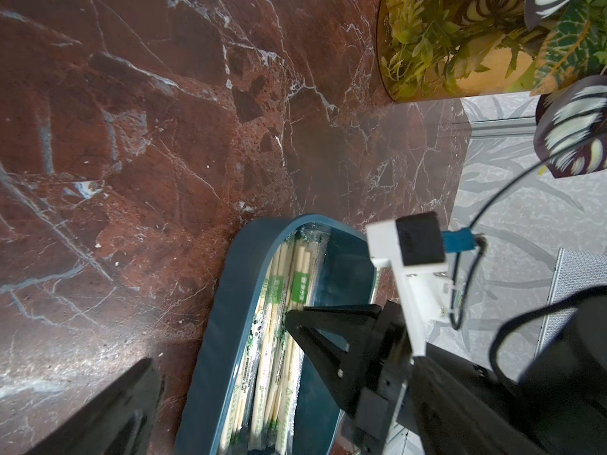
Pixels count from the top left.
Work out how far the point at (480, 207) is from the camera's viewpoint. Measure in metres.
0.72 metres.
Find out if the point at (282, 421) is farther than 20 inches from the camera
No.
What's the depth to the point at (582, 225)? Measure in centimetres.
60 centimetres.
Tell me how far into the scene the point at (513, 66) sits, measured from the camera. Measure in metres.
0.28 metres.
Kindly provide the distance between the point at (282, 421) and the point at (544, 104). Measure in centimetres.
35 centimetres.
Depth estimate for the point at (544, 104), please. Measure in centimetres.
21 centimetres.
